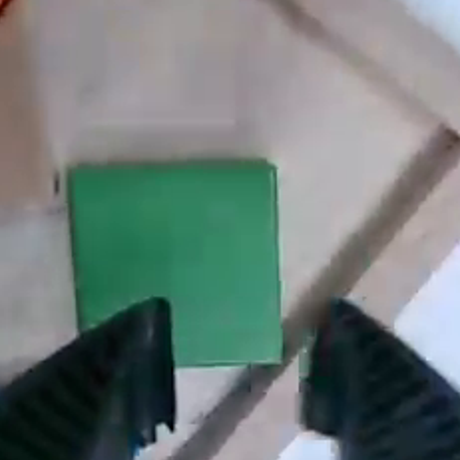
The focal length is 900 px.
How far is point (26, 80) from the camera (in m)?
0.155
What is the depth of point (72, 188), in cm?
15.7
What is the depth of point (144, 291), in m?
0.160
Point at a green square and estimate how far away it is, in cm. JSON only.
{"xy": [184, 231], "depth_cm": 15.8}
